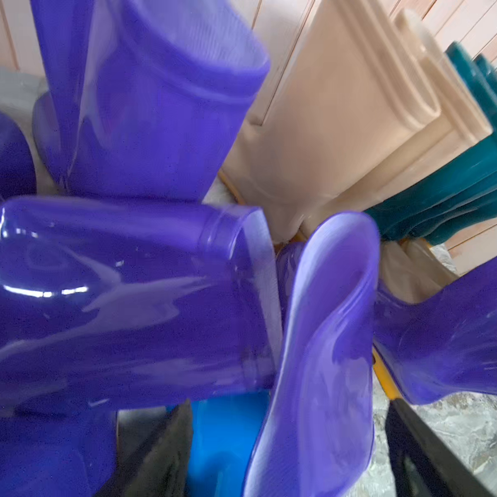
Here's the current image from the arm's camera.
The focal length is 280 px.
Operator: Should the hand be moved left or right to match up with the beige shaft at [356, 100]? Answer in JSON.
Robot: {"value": "right"}
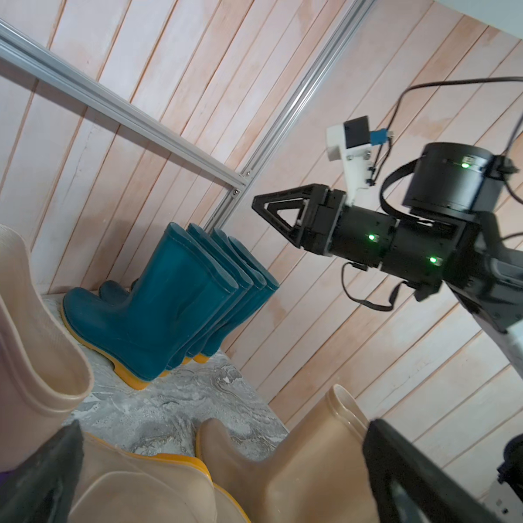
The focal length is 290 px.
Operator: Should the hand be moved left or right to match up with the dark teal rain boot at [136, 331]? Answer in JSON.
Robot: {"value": "left"}
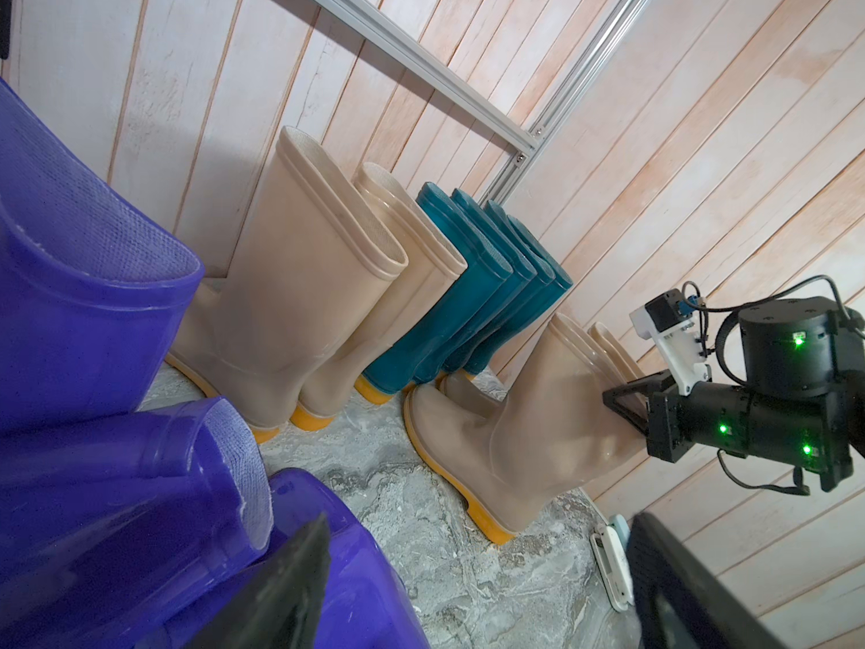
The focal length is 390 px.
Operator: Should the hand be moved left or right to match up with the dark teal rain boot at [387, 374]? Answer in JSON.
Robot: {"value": "left"}
